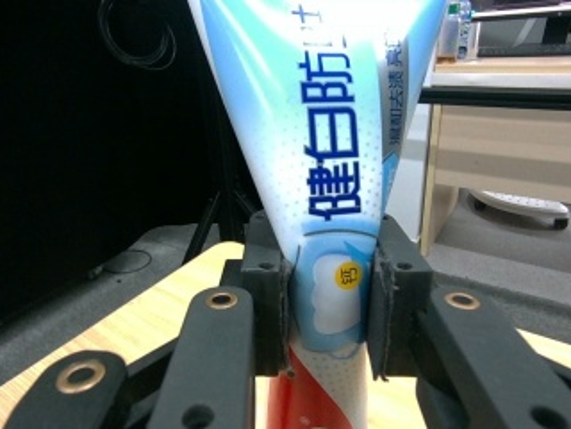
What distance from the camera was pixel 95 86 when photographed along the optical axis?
1.246m

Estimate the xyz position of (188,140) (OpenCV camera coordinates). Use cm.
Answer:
(-40.8, -31.0, 162.4)

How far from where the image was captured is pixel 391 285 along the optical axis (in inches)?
2.94

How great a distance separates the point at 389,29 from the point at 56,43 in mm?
1330

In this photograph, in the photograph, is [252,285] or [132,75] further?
[132,75]

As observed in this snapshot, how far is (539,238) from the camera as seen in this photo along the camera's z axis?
166.4cm

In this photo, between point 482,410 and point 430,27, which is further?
point 430,27

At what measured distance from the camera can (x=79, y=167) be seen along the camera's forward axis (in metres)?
1.290

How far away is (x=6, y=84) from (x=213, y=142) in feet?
2.196

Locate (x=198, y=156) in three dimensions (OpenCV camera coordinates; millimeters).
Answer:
(-379, -254, 1701)

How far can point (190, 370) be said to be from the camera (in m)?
0.053

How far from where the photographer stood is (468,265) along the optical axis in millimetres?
1525

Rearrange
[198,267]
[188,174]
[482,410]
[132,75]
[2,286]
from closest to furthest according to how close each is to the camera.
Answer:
1. [482,410]
2. [198,267]
3. [2,286]
4. [132,75]
5. [188,174]

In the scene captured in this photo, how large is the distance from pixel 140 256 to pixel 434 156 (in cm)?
128.6

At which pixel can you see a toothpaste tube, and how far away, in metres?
(336, 168), 0.079 metres

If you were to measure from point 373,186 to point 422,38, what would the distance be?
32mm

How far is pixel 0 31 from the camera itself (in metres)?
1.006

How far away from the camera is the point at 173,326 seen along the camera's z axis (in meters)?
0.419
